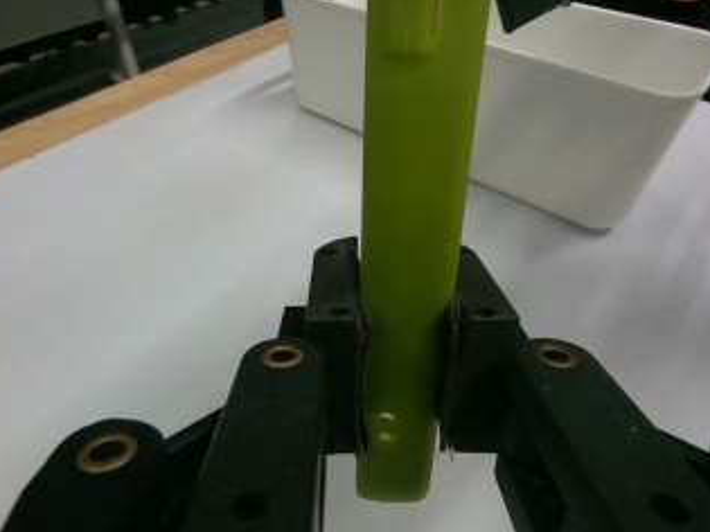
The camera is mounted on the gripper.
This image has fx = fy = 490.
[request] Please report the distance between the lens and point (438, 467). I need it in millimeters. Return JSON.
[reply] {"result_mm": 204}
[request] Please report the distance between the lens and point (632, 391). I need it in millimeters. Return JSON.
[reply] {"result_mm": 229}
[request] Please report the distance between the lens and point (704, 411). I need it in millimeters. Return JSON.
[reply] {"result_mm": 223}
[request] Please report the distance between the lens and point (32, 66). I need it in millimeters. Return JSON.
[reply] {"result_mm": 1828}
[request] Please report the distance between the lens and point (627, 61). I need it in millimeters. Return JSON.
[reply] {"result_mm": 318}
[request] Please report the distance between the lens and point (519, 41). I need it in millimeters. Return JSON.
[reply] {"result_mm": 349}
